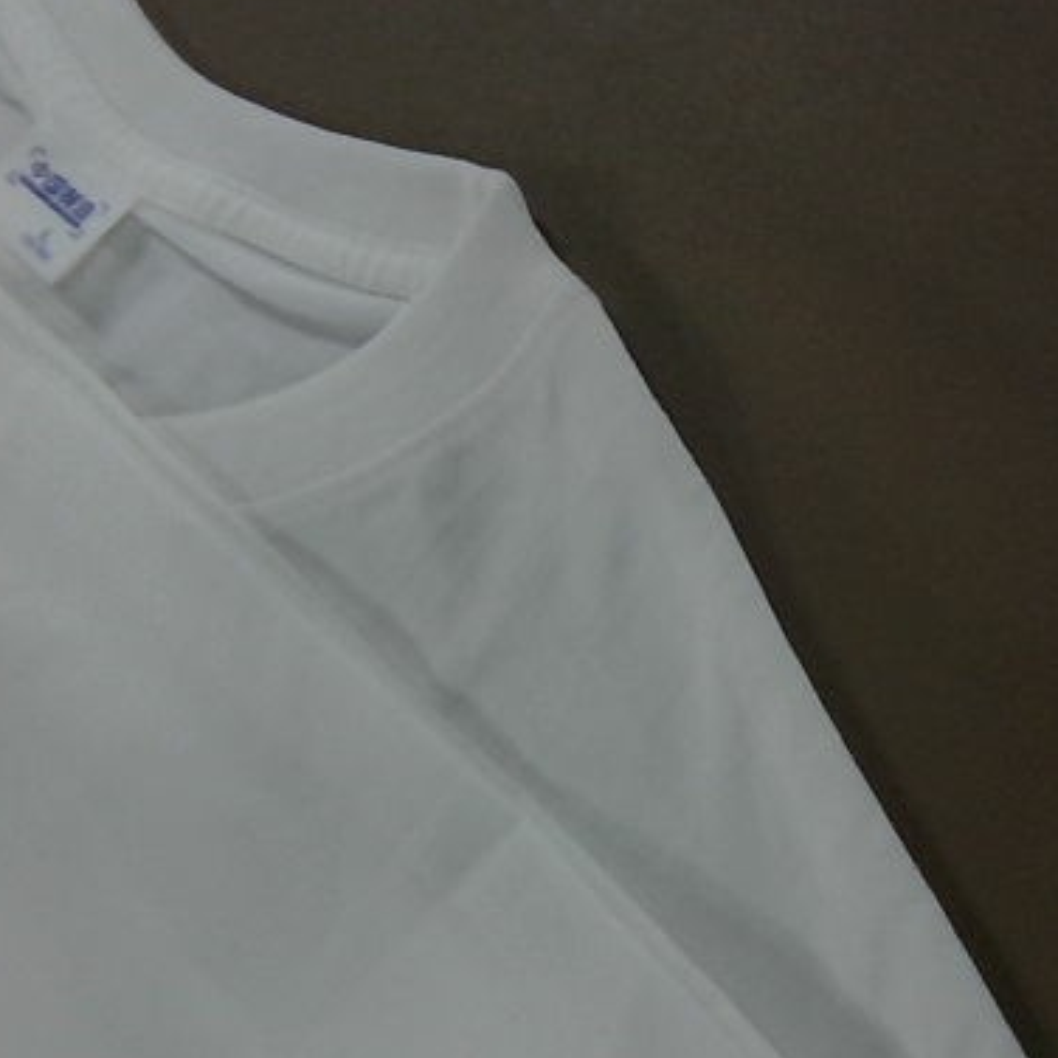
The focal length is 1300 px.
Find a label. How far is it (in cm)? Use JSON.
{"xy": [49, 201], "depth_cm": 26.5}
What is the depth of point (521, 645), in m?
0.24
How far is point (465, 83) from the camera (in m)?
0.25
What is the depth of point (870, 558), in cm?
22.4
